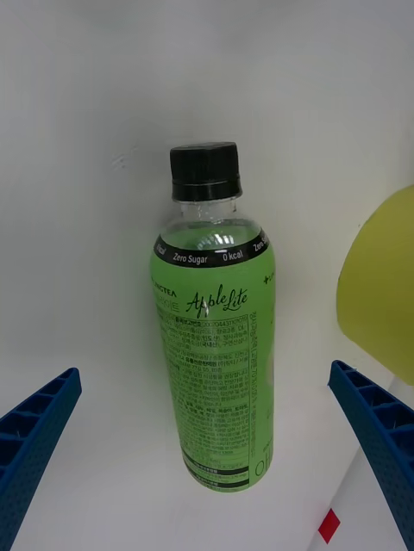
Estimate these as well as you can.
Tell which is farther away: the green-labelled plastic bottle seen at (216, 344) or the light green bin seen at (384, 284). The light green bin.
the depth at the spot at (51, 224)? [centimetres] 16.2 cm.
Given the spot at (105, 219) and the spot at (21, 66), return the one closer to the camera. The spot at (21, 66).
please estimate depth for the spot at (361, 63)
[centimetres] 20.8 cm.
